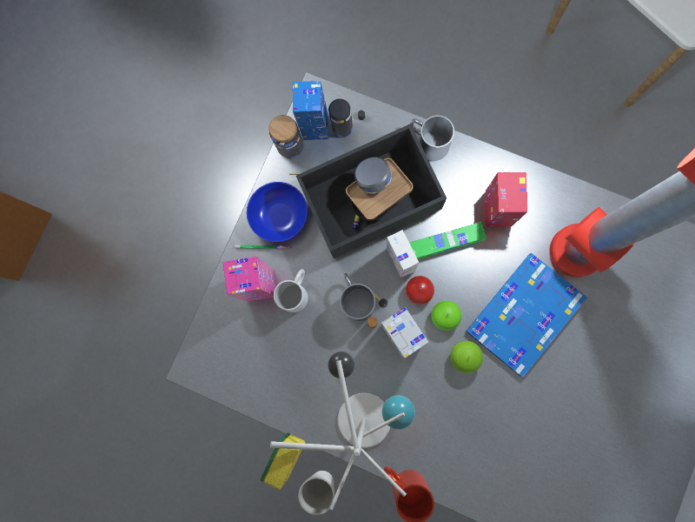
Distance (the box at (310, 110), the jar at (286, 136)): 0.3ft.
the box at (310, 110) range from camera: 4.7ft.
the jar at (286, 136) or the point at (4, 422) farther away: The point at (4, 422).
